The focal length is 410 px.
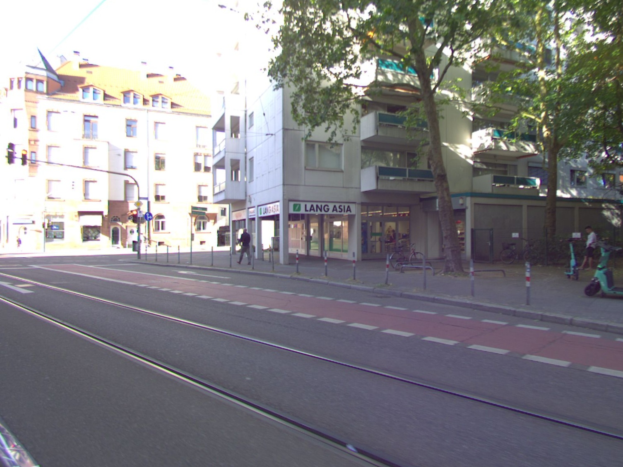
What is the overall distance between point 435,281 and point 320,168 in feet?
34.8

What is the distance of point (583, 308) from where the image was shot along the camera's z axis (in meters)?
8.10

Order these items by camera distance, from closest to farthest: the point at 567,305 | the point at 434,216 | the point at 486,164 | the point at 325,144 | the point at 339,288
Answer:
the point at 567,305 < the point at 339,288 < the point at 325,144 < the point at 434,216 < the point at 486,164

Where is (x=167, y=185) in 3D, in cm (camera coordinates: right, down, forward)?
(-1683, -554, 4897)

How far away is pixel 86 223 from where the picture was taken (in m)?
44.8

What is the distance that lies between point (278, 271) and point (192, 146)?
1459 inches

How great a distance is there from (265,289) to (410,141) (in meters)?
13.9

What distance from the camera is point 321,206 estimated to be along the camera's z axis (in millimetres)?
21665

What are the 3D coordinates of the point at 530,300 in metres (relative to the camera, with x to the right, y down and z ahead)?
(4.89, 1.47, 9.09)

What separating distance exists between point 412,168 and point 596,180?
17.1 meters

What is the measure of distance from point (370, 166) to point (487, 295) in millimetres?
14140

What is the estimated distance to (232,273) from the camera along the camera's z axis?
59.0 ft

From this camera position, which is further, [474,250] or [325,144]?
[325,144]

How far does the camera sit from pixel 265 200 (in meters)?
23.3

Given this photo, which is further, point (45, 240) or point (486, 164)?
point (45, 240)

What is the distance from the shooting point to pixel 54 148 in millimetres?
44681

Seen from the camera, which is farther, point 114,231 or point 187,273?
point 114,231

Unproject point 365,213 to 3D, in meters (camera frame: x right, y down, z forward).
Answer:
(3.54, -1.28, 26.58)

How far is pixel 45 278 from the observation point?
49.7ft

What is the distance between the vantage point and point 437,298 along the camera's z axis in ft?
32.8

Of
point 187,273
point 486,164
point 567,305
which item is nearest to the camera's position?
point 567,305

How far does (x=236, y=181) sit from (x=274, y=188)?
766 centimetres

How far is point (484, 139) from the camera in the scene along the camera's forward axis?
2461 centimetres
